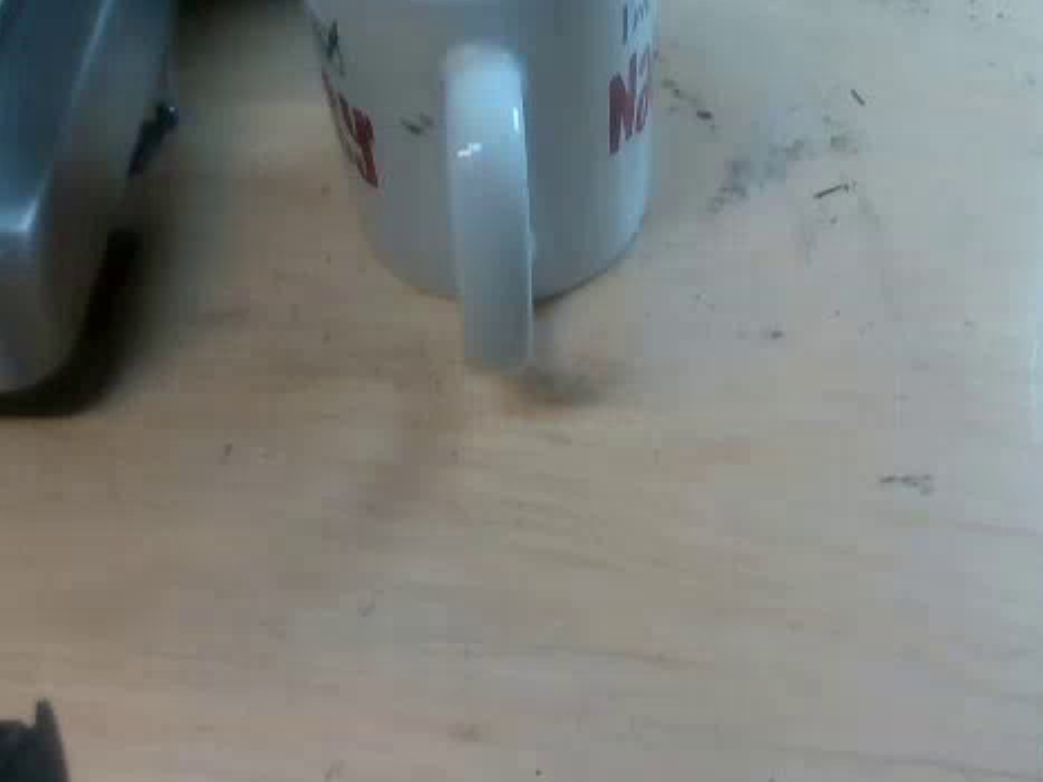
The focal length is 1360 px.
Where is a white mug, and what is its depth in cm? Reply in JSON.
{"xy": [487, 86], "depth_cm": 27.6}
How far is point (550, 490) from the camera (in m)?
0.325
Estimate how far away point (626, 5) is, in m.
0.293
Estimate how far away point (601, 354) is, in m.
0.346
